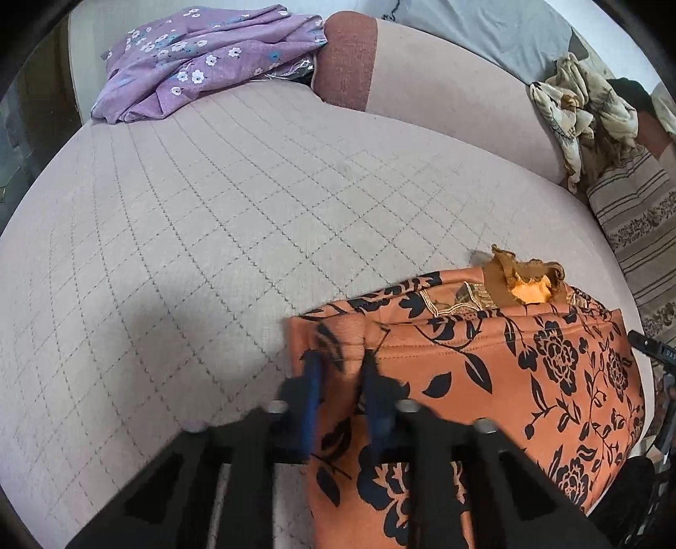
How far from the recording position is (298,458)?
2.51 inches

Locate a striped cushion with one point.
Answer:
(634, 228)

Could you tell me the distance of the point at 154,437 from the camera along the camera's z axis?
10.3 centimetres

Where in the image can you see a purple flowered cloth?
[203,55]

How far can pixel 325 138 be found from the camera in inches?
11.61

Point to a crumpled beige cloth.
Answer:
(587, 110)

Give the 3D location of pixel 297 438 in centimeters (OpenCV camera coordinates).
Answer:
(-1.2, 4.5, 6.9)

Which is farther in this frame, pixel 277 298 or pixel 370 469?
pixel 277 298

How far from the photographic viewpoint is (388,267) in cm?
20.1

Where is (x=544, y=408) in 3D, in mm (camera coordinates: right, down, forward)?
(154, 89, 132)

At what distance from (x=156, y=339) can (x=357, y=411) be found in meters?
0.128

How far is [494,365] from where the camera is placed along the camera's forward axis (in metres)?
0.148

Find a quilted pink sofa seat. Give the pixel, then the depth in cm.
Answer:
[253,210], 20.4 cm

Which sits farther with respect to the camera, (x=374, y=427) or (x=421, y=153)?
(x=421, y=153)

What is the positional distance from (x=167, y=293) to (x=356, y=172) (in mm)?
219

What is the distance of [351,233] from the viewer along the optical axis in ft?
0.697

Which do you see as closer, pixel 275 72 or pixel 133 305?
pixel 133 305

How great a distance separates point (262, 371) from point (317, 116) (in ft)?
1.189

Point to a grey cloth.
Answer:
(485, 25)

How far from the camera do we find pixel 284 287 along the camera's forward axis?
173 millimetres

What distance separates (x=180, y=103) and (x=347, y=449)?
475mm

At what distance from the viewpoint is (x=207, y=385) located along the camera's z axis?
12.9 centimetres
